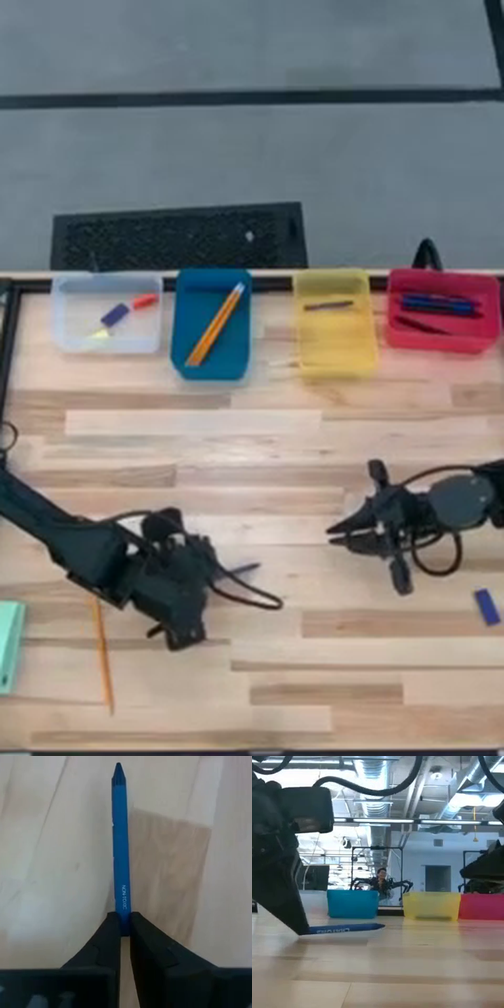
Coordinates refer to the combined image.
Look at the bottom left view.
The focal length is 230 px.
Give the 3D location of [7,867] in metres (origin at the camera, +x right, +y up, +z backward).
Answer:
(-0.063, 0.008, -0.114)

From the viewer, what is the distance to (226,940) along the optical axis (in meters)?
0.12

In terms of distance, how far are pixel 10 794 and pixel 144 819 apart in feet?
0.25

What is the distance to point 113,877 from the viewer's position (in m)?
0.12

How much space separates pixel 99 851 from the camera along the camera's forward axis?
12.1 cm

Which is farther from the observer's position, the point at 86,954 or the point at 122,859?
the point at 122,859

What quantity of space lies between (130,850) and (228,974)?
9.3 cm

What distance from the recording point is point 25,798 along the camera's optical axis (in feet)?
0.40

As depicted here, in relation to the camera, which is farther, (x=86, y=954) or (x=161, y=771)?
(x=161, y=771)

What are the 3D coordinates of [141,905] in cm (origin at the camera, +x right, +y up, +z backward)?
(0.8, -1.2, -11.8)

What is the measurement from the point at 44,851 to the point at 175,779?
0.279 feet

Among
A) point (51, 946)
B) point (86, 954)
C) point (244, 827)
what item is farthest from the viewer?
point (244, 827)

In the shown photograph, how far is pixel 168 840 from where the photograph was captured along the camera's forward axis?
12.7 centimetres

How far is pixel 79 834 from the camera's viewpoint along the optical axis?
0.398 feet

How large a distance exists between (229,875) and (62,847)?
0.297 feet

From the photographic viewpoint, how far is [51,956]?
0.11 m

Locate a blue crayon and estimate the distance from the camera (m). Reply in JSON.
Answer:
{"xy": [119, 839], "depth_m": 0.114}

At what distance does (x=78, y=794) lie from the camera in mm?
126
